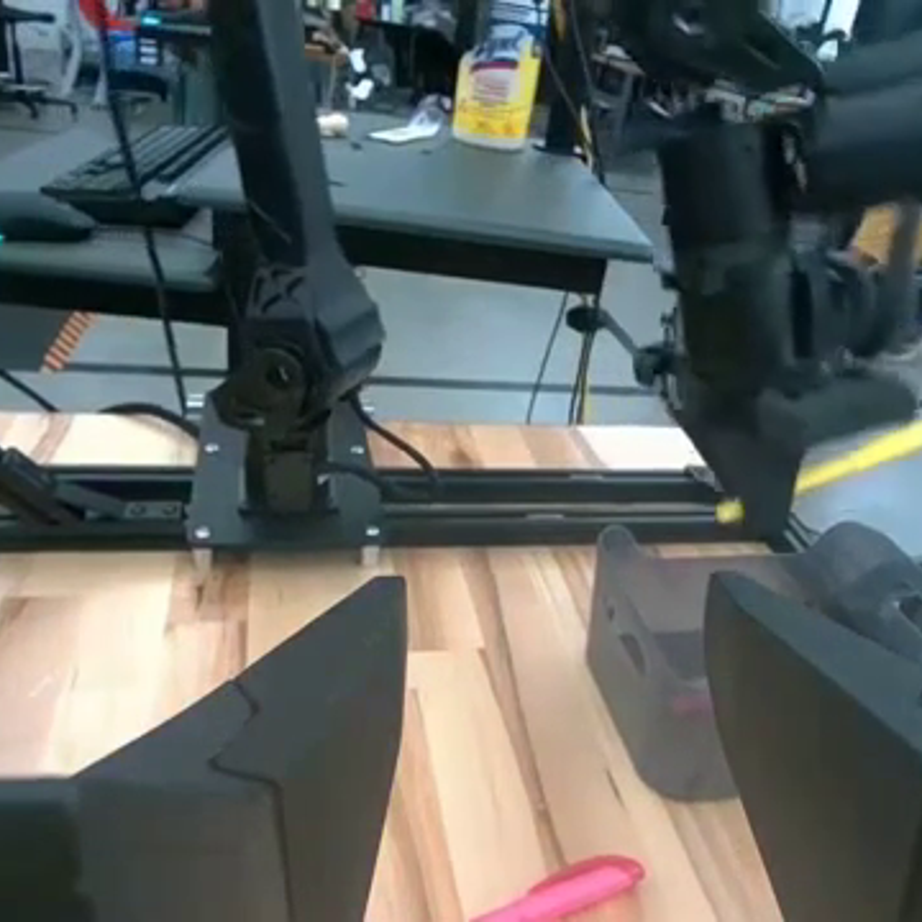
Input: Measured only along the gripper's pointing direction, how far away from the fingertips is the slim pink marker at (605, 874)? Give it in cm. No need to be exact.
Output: That'd be 19 cm.
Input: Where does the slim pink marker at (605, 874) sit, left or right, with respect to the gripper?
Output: Right.
